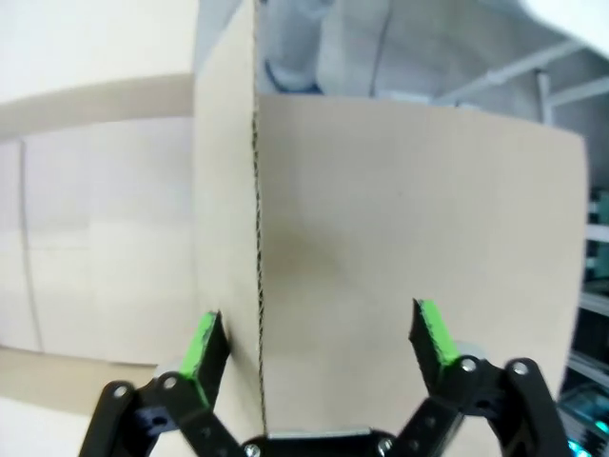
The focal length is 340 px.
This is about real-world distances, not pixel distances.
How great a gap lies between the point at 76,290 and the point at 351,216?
29.4 centimetres

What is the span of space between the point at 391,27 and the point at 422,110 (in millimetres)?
1120

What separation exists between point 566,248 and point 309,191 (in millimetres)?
355

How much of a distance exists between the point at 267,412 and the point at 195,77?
13.10 inches

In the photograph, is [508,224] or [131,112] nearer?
[131,112]

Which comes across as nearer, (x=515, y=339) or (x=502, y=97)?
(x=515, y=339)

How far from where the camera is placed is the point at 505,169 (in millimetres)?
352

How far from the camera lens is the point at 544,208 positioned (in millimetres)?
363

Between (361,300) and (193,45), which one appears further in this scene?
(361,300)

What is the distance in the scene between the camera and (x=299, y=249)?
0.33m

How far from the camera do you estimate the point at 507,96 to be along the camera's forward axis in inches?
49.21

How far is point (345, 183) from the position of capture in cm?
33.0

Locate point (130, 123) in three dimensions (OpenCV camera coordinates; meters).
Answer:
(-0.167, -0.109, 0.293)

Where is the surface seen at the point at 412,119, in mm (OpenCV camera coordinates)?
(111, -121, 333)

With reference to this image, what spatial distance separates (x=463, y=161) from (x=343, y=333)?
0.736ft

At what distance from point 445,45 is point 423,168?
1225 millimetres

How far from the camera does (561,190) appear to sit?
0.37m

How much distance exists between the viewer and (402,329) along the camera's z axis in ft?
1.15

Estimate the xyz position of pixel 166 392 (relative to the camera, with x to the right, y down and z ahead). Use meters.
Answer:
(-0.042, 0.048, 0.093)

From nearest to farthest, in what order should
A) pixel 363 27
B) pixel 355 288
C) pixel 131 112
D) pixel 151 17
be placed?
pixel 151 17, pixel 131 112, pixel 355 288, pixel 363 27

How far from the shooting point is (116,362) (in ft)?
1.02

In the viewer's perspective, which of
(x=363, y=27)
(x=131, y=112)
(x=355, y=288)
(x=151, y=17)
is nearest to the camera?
(x=151, y=17)

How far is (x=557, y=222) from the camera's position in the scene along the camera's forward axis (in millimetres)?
368
